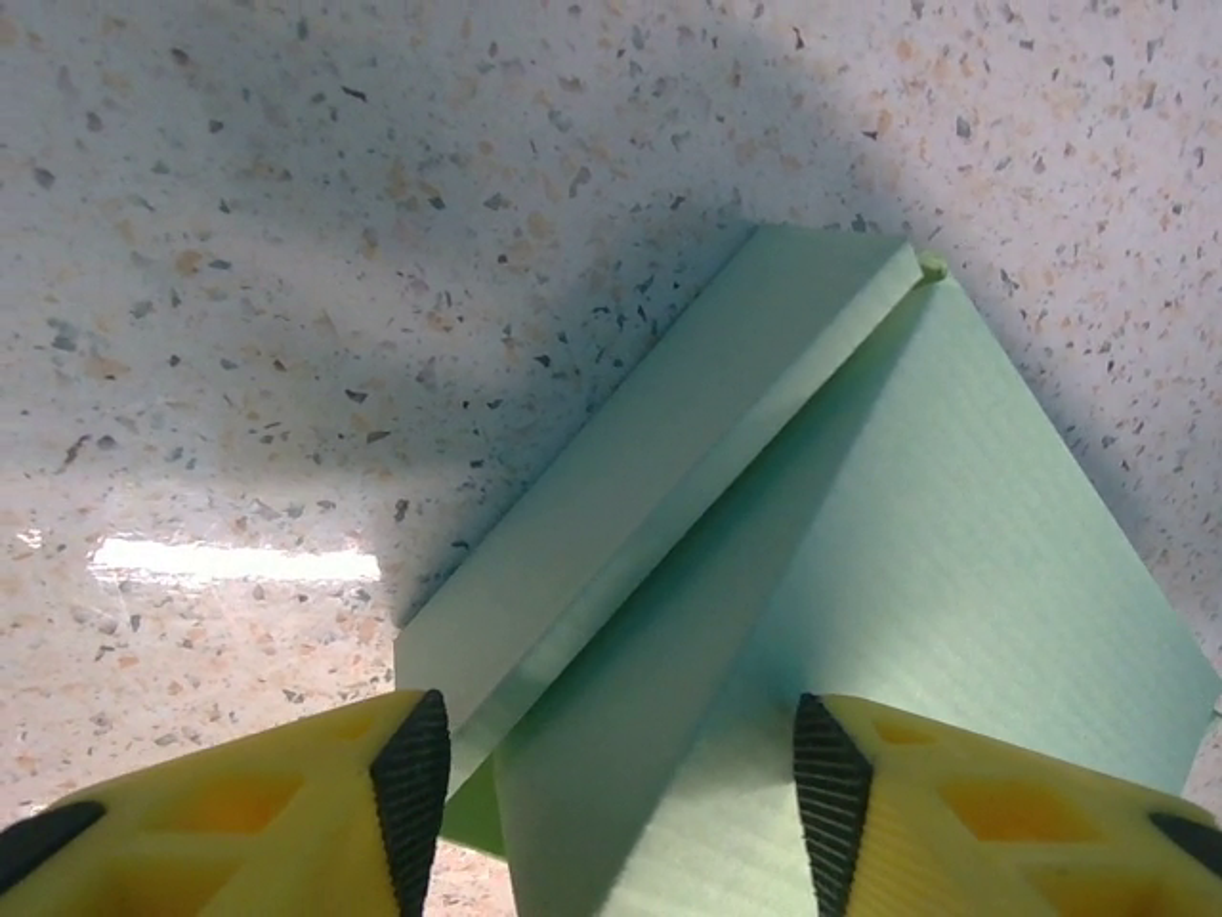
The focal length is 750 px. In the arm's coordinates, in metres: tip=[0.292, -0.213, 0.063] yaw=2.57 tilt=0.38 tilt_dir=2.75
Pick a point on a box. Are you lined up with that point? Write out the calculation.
Box: at (898, 554)
Where the gripper would land: (621, 730)
Error right in the image ~ 0.041 m
Error up in the image ~ 0.016 m
Image right, in the arm's axes = (cos(yaw), sin(yaw)) = (cos(2.57), sin(2.57)) = (-0.841, 0.541)
Image up, in the arm's axes = (-sin(yaw), cos(yaw)) = (-0.541, -0.841)
Move = error right * image right + error up * image up = 0.041 * (-0.841, 0.541) + 0.016 * (-0.541, -0.841) = (-0.043, 0.009) m
Goal = tip + move = (0.292, -0.213) + (-0.043, 0.009) = (0.249, -0.204) m
Length of the move = sqrt((-0.043)**2 + 0.009**2) = 0.044 m
Lined up (within 0.02 m)? 0.044 >= 0.02, so no
